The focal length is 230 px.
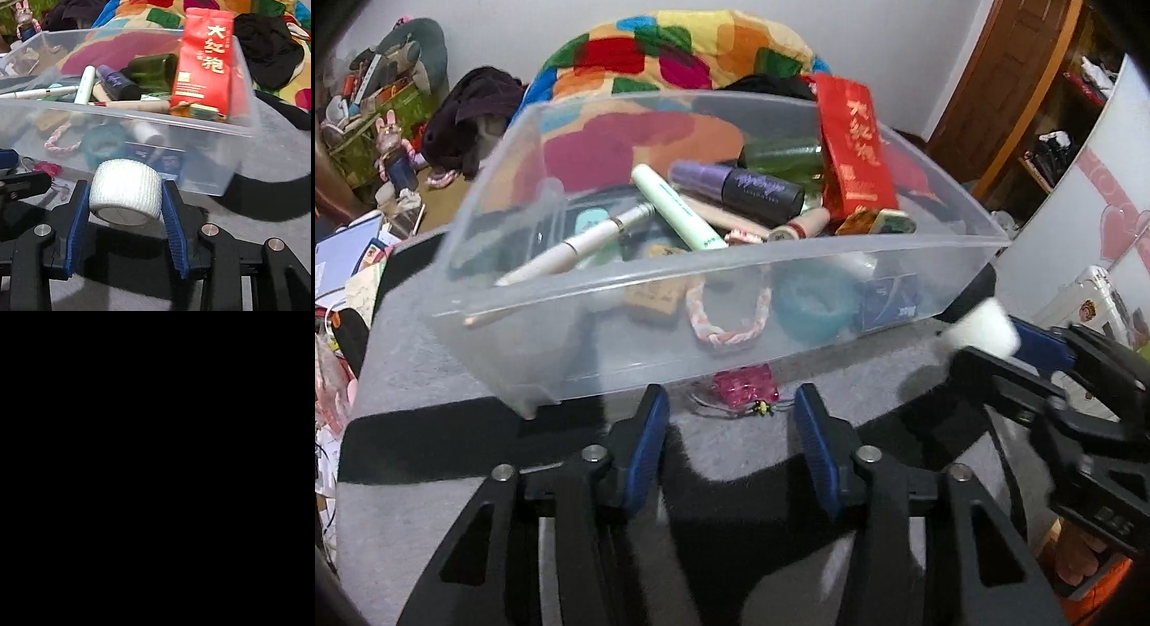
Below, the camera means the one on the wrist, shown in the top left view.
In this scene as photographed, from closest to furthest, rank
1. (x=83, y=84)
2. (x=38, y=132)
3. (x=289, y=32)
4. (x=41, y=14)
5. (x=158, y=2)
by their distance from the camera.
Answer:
(x=38, y=132) → (x=83, y=84) → (x=289, y=32) → (x=158, y=2) → (x=41, y=14)

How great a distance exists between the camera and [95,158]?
0.551 ft

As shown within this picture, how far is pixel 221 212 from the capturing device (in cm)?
16.4

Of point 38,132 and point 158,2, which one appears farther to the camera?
point 158,2

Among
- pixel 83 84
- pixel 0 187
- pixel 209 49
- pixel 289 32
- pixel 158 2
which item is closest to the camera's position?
pixel 0 187

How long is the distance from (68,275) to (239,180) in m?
0.154

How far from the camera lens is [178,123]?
12.1cm

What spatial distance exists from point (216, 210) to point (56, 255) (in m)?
0.127

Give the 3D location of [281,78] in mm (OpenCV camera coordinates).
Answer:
(316, -177, 470)

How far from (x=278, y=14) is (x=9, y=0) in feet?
5.751

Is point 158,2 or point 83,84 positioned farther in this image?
point 158,2

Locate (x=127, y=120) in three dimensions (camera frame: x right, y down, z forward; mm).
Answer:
(-16, -20, 128)

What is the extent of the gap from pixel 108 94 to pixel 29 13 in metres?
1.096

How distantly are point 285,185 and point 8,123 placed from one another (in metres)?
0.245

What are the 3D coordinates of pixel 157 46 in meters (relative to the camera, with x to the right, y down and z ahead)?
(0.004, -0.124, 0.239)

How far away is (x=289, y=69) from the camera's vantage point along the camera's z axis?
46.7cm

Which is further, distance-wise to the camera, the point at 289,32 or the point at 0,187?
the point at 289,32

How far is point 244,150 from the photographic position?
0.425 feet

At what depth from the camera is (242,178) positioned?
184 millimetres

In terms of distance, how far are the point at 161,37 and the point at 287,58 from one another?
0.457 m

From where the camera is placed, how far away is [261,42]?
0.519 m

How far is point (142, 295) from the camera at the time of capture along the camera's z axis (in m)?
0.123

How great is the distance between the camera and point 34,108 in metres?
0.138
